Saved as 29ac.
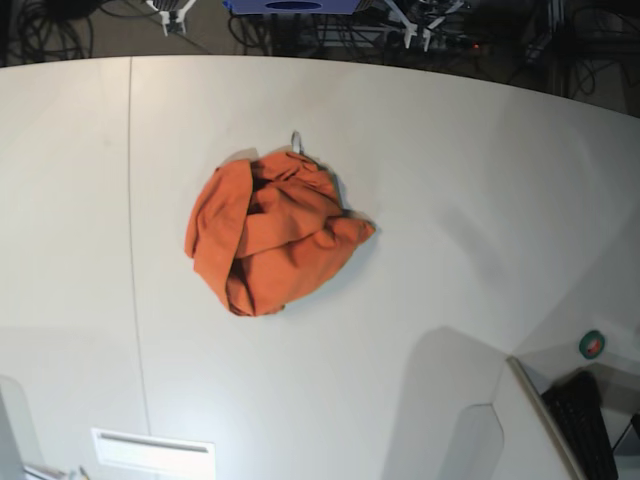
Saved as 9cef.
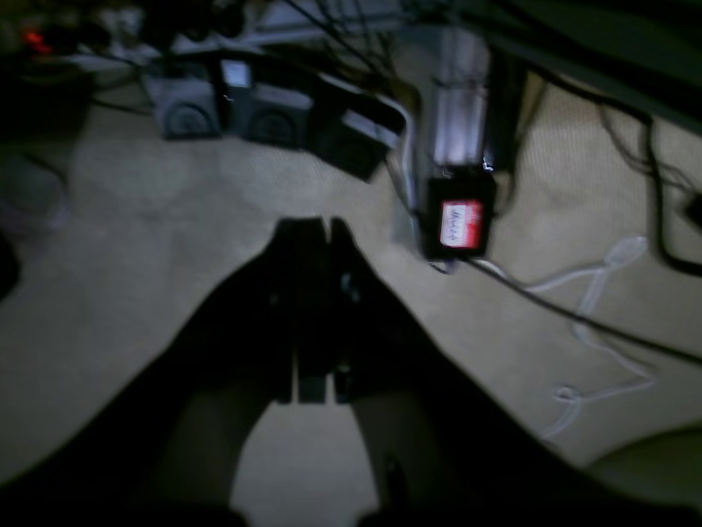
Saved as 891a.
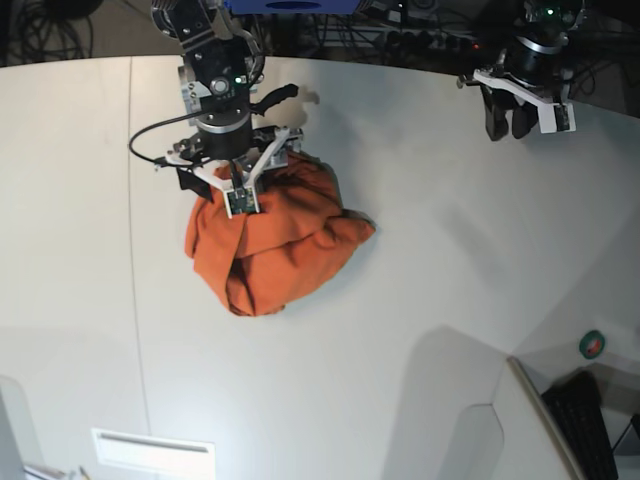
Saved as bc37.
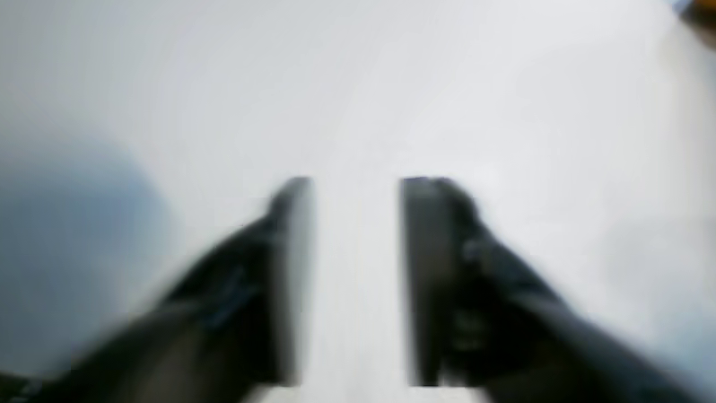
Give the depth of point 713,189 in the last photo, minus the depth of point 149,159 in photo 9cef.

-45.6 centimetres

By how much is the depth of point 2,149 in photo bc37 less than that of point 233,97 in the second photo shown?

39.4 centimetres

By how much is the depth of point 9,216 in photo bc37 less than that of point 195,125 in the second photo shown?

41.6 centimetres

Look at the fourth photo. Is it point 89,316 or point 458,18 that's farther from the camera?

point 458,18

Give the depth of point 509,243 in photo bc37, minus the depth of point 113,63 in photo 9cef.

-35.8 centimetres

